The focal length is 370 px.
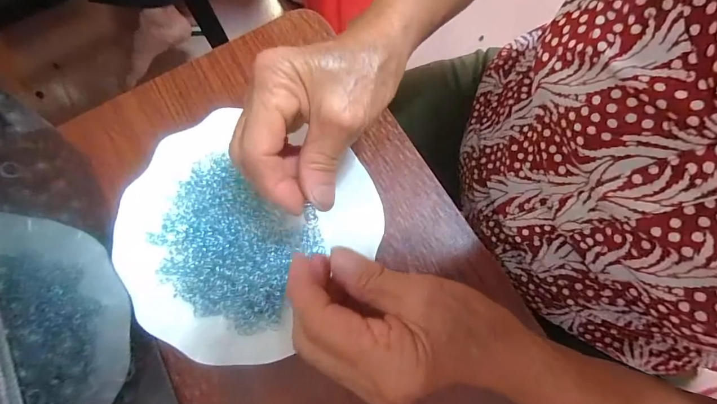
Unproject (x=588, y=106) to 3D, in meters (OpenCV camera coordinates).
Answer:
(0.129, -0.054, 0.206)

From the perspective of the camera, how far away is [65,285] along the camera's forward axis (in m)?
0.253

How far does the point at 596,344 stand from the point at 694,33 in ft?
0.827

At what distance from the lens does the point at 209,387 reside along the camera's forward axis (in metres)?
0.260

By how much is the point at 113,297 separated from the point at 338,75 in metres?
0.215

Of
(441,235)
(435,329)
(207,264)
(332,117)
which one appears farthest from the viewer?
(441,235)

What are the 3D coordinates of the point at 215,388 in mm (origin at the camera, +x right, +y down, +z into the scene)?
(-102, 132, 260)

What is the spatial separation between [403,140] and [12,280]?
0.988ft

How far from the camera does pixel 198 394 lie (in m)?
0.257

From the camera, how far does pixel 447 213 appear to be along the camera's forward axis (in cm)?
29.3

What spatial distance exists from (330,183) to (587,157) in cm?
15.2

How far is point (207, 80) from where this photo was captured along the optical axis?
1.060 ft

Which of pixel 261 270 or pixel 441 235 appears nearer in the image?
pixel 261 270

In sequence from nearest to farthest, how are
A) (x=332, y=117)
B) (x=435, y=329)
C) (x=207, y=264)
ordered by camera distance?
(x=435, y=329) → (x=332, y=117) → (x=207, y=264)

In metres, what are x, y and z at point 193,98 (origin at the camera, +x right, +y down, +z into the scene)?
(-0.144, -0.090, 0.320)

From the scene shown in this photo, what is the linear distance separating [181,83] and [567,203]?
1.062 feet

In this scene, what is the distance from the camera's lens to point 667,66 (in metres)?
0.178

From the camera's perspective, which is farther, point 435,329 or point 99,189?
point 99,189

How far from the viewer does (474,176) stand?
0.347m

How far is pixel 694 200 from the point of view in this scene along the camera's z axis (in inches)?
6.98

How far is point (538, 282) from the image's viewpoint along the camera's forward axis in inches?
12.32

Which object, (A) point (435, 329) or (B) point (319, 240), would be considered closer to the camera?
(A) point (435, 329)

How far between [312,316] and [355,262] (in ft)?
0.141
